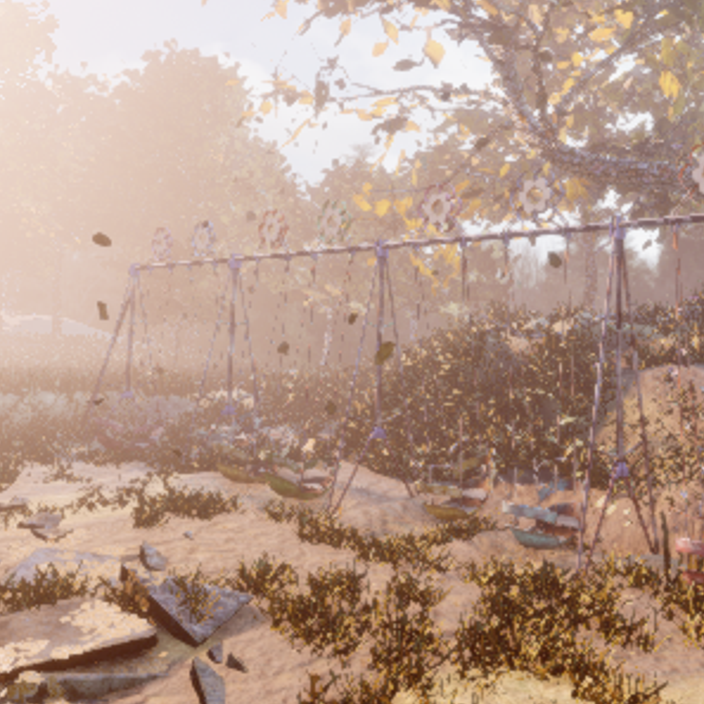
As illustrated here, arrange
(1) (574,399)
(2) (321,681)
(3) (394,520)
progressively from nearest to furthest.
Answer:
(2) (321,681), (3) (394,520), (1) (574,399)

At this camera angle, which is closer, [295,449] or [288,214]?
[295,449]

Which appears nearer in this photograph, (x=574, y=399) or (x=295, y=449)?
(x=574, y=399)

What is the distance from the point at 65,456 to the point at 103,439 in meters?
1.23

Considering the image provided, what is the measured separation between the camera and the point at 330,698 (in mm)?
8692

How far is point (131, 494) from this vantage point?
18.6 metres

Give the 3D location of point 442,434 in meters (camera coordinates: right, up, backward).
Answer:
(2.69, -2.30, -23.12)

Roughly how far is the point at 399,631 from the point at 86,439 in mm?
19575

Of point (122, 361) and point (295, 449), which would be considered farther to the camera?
point (122, 361)

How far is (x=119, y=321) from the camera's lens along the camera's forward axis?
2728cm

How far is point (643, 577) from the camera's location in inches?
482

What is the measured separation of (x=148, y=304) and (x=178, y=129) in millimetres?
19759

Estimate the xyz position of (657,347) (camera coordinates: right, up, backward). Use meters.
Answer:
(9.77, 0.32, -24.42)

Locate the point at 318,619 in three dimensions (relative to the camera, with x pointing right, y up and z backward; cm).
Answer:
(-46, -357, -1094)

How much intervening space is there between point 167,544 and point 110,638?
5197 mm

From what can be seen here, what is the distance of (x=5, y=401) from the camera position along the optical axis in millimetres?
31393

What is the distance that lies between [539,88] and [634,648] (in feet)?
67.0

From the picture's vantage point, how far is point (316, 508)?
1968 centimetres

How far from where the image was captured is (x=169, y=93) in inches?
2447

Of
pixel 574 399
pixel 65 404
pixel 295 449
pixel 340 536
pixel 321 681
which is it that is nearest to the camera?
pixel 321 681

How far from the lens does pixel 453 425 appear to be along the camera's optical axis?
23228 millimetres

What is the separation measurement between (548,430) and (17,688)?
16.7 metres

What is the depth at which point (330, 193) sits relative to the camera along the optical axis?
231ft
